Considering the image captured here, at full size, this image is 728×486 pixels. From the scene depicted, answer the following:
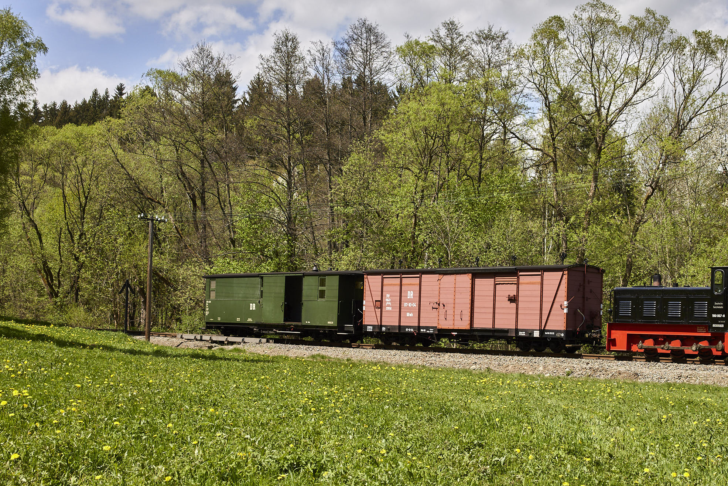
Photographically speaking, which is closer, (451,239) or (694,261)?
(694,261)

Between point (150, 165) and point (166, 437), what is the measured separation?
4557 cm

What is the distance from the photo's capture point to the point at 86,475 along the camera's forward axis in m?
4.96

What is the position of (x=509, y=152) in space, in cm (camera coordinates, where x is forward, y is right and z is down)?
(3961, 956, -588)

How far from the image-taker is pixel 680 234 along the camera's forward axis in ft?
109

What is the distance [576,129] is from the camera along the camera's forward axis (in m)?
36.3

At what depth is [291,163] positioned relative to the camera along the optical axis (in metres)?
42.5

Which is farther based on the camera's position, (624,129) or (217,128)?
(217,128)

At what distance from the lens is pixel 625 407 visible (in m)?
10.4

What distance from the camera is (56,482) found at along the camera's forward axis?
474 centimetres

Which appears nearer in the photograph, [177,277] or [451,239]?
[451,239]

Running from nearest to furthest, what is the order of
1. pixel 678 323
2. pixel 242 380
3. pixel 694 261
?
pixel 242 380 < pixel 678 323 < pixel 694 261

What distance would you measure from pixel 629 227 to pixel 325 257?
62.0 feet

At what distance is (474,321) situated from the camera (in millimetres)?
26699

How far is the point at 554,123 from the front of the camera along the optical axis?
35889 mm

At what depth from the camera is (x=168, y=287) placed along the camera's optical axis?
183 ft

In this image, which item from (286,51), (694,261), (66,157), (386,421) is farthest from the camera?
(66,157)

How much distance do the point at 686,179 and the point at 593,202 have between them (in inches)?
215

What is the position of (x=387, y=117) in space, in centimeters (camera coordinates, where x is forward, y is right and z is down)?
(4434, 179, -892)

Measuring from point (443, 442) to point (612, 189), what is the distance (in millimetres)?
32110

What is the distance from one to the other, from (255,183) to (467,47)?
1696 centimetres

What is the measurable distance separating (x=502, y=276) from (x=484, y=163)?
15.9 meters

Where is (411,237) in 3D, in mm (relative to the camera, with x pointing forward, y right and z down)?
(39406, 3099, -342)
